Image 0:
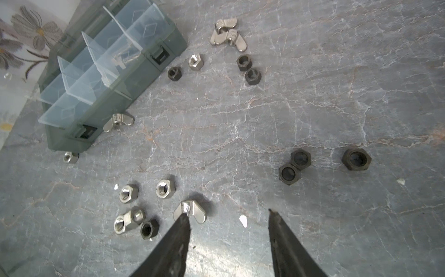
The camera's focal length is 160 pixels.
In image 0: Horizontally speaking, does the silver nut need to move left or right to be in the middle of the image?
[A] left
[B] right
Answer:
B
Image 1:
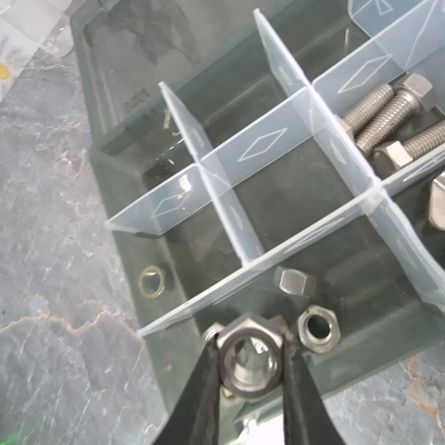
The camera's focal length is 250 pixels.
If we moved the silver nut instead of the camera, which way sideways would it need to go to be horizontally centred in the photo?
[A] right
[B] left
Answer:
B
